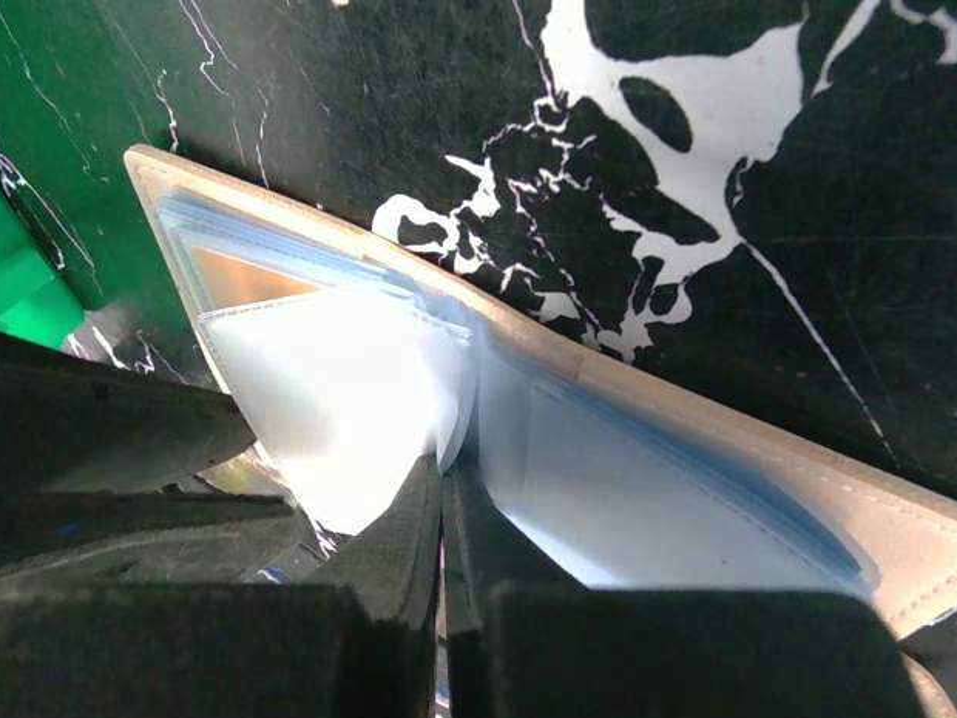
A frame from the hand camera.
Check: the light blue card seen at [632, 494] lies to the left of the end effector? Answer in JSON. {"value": false}
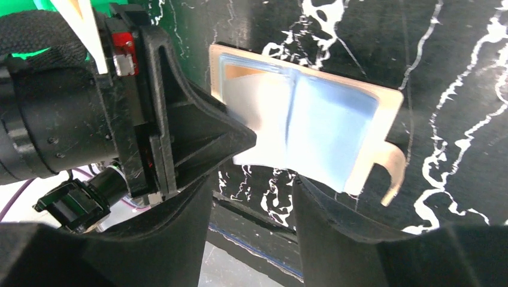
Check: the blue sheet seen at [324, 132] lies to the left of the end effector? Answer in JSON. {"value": false}
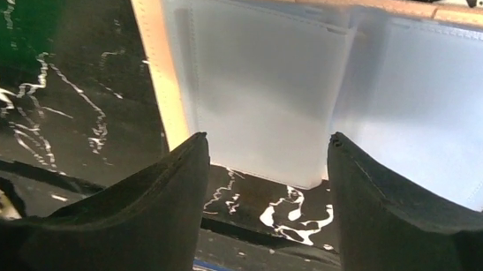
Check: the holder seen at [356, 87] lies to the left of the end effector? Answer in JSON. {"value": false}
